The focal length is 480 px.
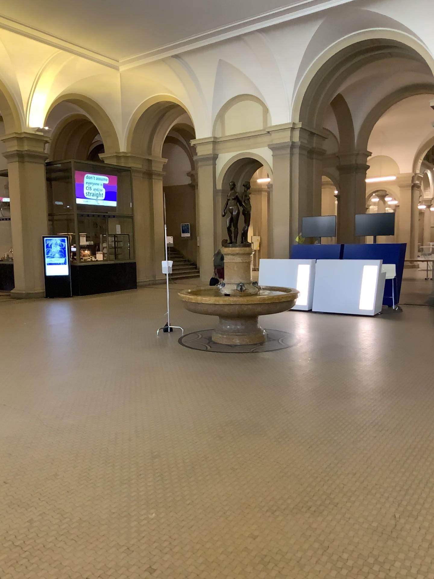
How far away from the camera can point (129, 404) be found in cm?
465

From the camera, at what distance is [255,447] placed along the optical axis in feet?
12.1

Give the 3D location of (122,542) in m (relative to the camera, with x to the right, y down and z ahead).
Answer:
(-0.50, 1.38, 2.55)

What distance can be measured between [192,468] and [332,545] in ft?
3.80

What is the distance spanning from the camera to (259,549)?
2482mm

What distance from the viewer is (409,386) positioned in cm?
496

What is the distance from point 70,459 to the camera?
11.6 feet

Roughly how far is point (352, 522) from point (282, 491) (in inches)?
19.3

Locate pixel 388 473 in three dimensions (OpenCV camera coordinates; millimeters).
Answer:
(1167, 1280, 3246)

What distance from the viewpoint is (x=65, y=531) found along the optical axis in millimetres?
2658

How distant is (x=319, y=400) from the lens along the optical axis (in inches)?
184

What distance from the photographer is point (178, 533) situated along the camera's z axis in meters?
2.62

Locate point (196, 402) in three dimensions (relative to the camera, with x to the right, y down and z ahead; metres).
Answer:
(-0.19, 1.17, 4.70)

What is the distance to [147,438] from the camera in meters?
3.88
